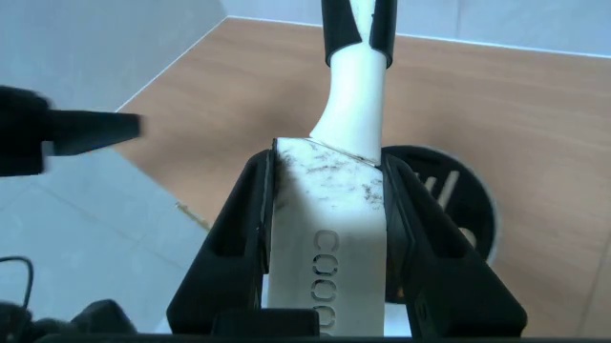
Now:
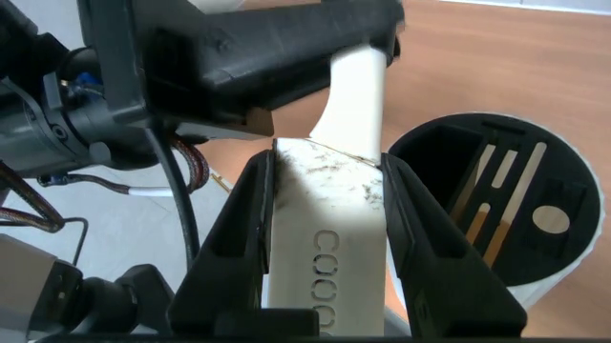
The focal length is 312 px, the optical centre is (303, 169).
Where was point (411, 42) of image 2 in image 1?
hidden
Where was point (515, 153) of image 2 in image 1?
[434, 181]
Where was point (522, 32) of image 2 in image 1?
[459, 65]
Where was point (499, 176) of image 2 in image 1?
hidden
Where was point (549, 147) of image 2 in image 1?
[460, 174]
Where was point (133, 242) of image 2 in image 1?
[96, 276]
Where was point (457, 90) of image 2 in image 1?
[405, 117]
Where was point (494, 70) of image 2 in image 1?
[436, 98]
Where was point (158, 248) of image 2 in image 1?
[123, 281]
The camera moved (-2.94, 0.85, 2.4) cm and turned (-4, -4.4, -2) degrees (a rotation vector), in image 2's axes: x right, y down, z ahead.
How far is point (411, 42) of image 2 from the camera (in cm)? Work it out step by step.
Same point in image 1: hidden, so can't triangulate
Estimated depth ≈ 67.1 cm
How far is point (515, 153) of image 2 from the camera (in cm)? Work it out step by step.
Same point in image 1: (434, 181)
Lens distortion: small
Corrected for the turn = (434, 181) rotated by (4, 4.4, 2) degrees = (463, 164)
Shift in x = 463 - 515 = -52 px
Pixels from centre = 463 - 303 = 160 px
Depth = (focal length * move right - pixels from centre * move ahead) / shift = (312 * (-2.94) - 160 * 2.4) / (-52) = (-917.28 - 384) / (-52) = -1301.28 / (-52) = 25.0 cm
